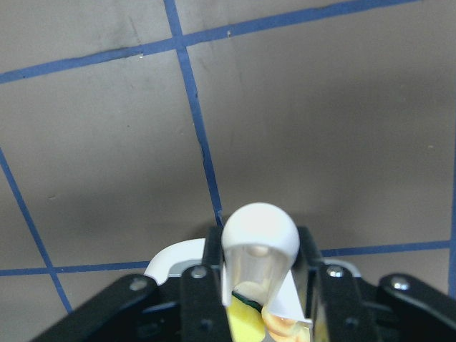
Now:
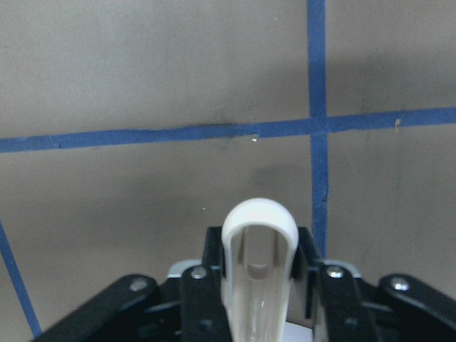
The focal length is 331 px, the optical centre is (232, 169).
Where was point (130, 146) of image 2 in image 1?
[66, 71]
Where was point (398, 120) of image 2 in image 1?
[229, 31]
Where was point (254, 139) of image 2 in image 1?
[141, 57]
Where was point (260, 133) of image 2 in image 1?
[143, 52]
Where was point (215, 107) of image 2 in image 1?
[112, 37]
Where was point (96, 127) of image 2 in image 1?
[44, 61]
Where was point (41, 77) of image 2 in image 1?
[7, 31]
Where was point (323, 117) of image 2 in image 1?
[181, 36]
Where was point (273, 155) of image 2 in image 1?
[155, 67]
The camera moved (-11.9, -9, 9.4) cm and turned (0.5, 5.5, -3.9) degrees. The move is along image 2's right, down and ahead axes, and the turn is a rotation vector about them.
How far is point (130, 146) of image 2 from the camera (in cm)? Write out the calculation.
In image 1: (66, 71)
Lens distortion: small
Corrected for the turn = (66, 71) rotated by (-0.5, -5.5, 3.9) degrees = (32, 56)
Parallax in x = 32 - 130 = -98 px
Pixels from centre = 32 - 232 = -200 px
Depth = (focal length × move right - pixels from centre × move ahead) / parallax = (331 × (-11.9) - (-200) × 9.4) / (-98) = (-3938.9 - (-1880)) / (-98) = -2058.9 / (-98) = 21.0 cm
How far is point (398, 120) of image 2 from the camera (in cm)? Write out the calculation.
In image 1: (229, 31)
Lens distortion: small
Corrected for the turn = (229, 31) rotated by (-0.5, -5.5, 3.9) degrees = (207, 33)
Parallax in x = 207 - 398 = -191 px
Pixels from centre = 207 - 232 = -25 px
Depth = (focal length × move right - pixels from centre × move ahead) / parallax = (331 × (-11.9) - (-25) × 9.4) / (-191) = (-3938.9 - (-235)) / (-191) = -3703.9 / (-191) = 19.4 cm
